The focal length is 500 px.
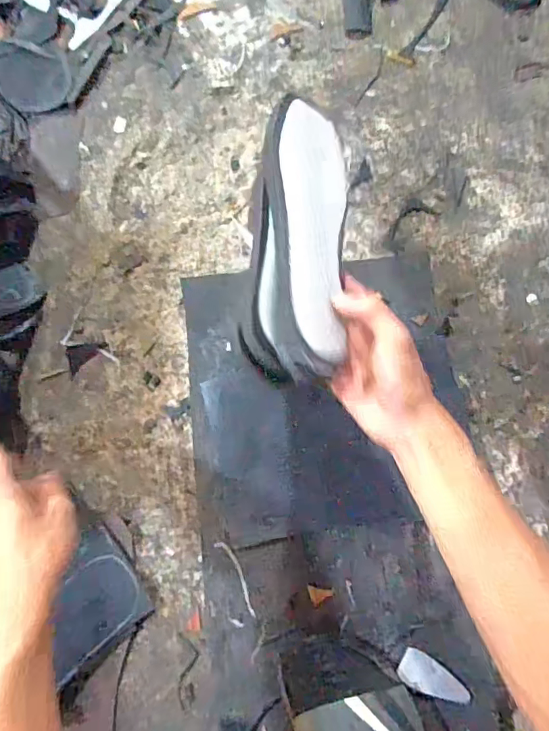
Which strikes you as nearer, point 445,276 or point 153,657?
point 153,657

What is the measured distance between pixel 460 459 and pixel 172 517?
0.327 m

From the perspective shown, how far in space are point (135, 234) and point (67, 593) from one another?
39.8 cm

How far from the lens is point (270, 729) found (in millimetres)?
512

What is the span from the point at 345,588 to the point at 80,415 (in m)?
0.343

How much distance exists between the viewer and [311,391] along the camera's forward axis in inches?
21.62

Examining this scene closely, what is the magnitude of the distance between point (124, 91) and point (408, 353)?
512mm

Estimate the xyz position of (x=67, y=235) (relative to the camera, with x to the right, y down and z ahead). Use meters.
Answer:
(-0.251, -0.159, 0.588)

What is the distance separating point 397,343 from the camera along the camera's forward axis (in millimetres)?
369

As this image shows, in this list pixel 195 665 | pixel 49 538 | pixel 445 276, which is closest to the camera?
pixel 49 538

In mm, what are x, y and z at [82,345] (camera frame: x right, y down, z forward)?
(-225, -25, 579)

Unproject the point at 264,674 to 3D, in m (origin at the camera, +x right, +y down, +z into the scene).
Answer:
(-0.010, 0.302, 0.517)

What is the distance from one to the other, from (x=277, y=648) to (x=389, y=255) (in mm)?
442

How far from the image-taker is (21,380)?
1.936 ft

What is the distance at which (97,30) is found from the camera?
61.3 centimetres

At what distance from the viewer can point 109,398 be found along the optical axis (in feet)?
1.887

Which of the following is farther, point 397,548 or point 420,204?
point 420,204

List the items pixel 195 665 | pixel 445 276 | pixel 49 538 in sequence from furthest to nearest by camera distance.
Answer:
pixel 445 276
pixel 195 665
pixel 49 538

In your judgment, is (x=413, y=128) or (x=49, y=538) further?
(x=413, y=128)

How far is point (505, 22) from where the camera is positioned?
62.8 centimetres

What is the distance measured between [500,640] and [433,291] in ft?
1.179

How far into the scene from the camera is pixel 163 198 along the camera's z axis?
1.992ft

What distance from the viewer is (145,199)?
0.603 meters
